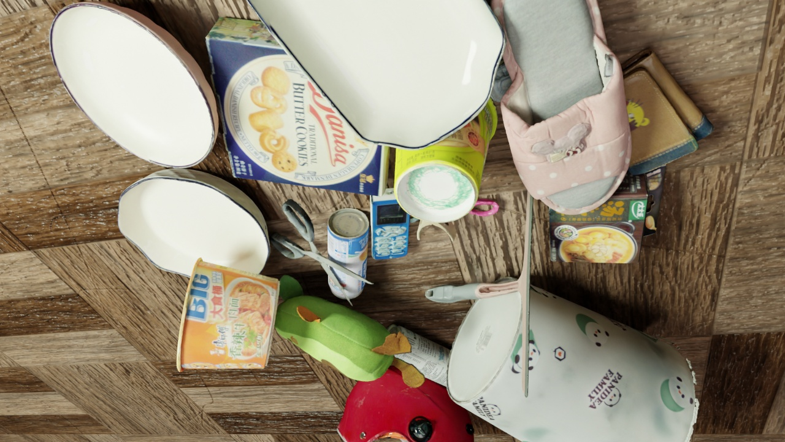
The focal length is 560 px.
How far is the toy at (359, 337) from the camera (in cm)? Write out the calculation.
Opposite edges: (278, 304), (424, 381)
Physical span across the view ≈ 23.5 cm
Span in the image = √((424 − 278)² + (381 − 304)²) = 165 px
Depth = focal length × physical span ÷ span in the image = 560 × 23.5 ÷ 165 = 79.8 cm
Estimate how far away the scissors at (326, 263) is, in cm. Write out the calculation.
Opposite edges: (287, 200), (371, 283)
Physical span across the view ≈ 15.6 cm
Span in the image = √((371 − 287)² + (283 − 200)²) = 118 px
Depth = focal length × physical span ÷ span in the image = 560 × 15.6 ÷ 118 = 74.0 cm
